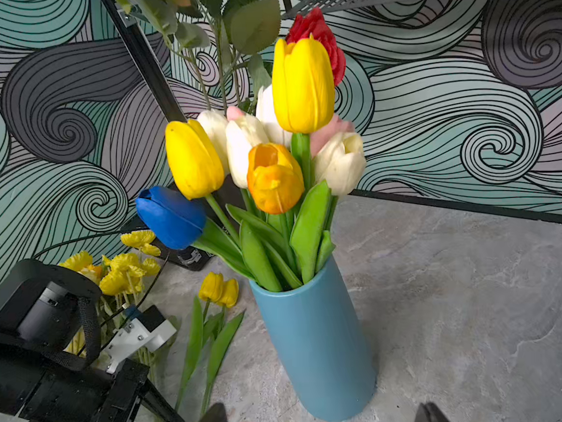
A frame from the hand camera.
the vase at 318,345 depth: 28.3 centimeters.
farther from lens, the surface at 145,197 or the surface at 285,115: The surface at 145,197.
the surface at 347,299 depth value: 29.3 centimeters.
farthest of the surface at 102,164 and the surface at 321,184: The surface at 102,164.
